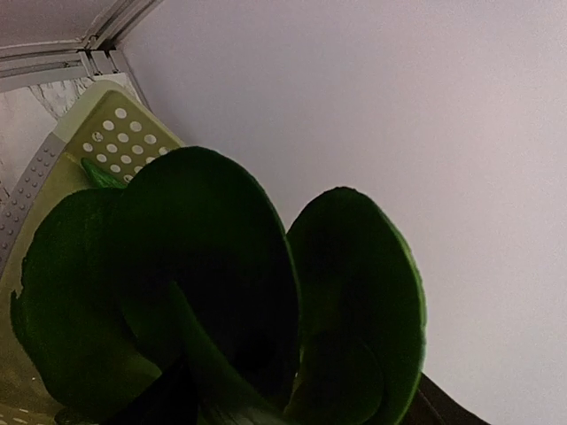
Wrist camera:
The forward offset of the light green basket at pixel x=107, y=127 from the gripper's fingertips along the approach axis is fourteen centimetres.
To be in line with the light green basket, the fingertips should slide fourteen centimetres left.
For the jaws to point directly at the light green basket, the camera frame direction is up.
